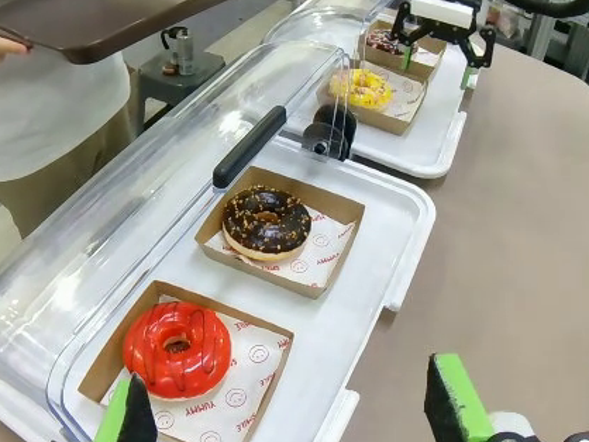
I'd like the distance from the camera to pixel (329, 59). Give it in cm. 45.6
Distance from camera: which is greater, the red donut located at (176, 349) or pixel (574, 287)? pixel (574, 287)
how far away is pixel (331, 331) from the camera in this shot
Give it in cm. 47.4
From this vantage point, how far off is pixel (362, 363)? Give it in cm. 46.0
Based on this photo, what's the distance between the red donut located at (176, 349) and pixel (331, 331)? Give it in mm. 146
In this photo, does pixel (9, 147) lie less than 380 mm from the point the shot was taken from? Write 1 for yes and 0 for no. 0
